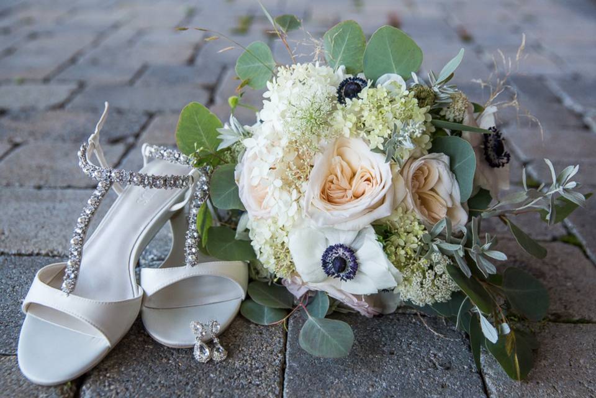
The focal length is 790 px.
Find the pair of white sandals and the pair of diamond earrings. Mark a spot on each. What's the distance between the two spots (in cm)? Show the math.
Pair of white sandals: at (110, 264), depth: about 64.9 cm
Pair of diamond earrings: at (202, 347), depth: about 61.6 cm
Offset across the image: about 10.0 cm
Depth offset = 64.9 - 61.6 = 3.3 cm
Total distance = sqrt(offset across the image^2 + depth offset^2) = sqrt(10.0^2 + 3.3^2) = 10.5 cm
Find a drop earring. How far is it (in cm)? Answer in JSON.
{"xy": [216, 344], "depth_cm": 61.9}
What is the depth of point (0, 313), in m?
0.657
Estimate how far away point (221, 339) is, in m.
0.638
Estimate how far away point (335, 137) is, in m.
0.592
